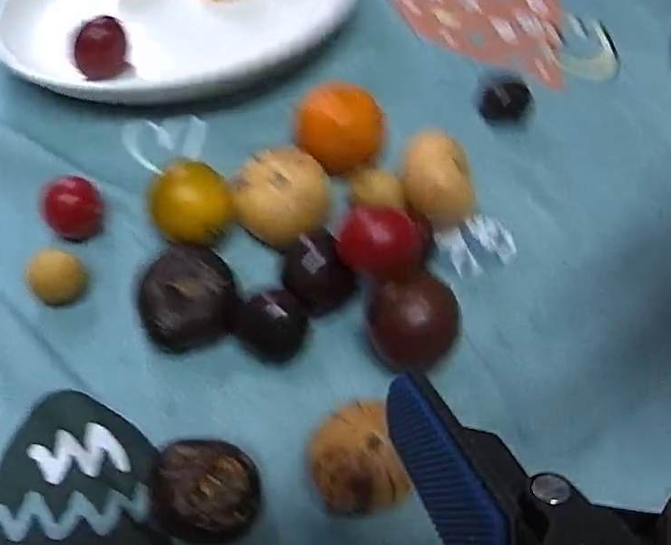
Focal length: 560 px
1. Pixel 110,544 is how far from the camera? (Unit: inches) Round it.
7 inches
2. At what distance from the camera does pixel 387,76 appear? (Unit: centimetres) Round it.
32 centimetres
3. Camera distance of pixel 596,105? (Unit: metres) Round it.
0.33 metres
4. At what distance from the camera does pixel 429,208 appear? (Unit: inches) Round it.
10 inches
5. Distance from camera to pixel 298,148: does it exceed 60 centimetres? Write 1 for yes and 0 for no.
0
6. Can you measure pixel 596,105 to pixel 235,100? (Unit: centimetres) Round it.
23 centimetres
